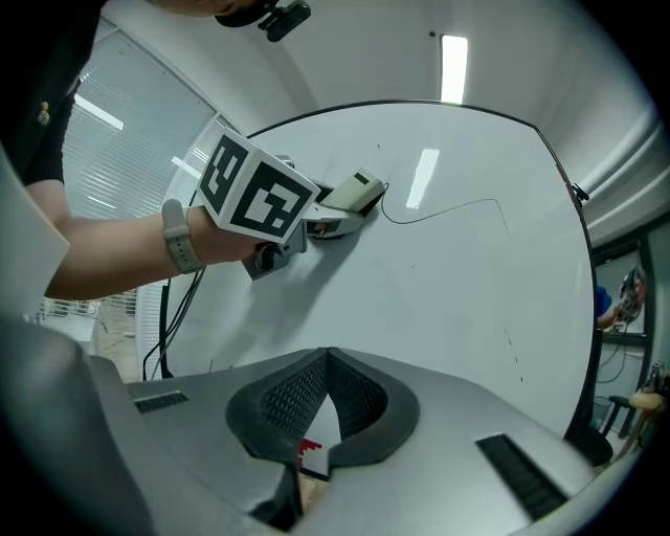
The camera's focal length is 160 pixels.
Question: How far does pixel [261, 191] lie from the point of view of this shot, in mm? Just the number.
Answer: 103

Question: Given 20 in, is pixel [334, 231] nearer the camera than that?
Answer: Yes

